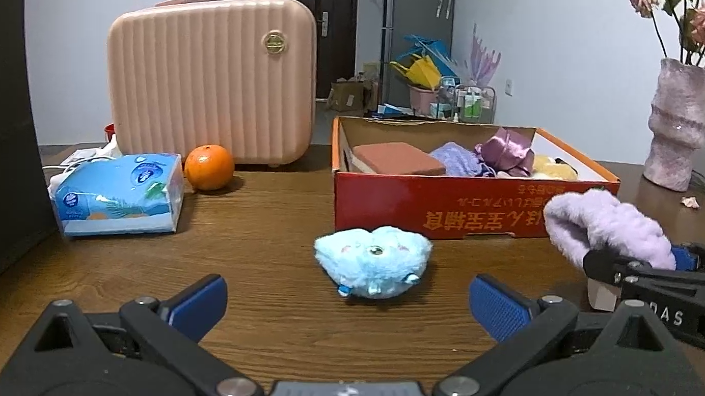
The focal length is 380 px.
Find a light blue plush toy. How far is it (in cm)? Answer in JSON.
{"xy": [383, 262], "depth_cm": 27.3}
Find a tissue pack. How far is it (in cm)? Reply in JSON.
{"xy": [129, 193], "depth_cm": 33.2}
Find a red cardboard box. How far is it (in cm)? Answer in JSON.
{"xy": [434, 207], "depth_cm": 35.3}
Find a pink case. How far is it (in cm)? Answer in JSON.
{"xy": [199, 67], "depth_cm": 45.6}
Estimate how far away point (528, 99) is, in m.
1.594
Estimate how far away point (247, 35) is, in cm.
44.5
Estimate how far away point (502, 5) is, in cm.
182.2
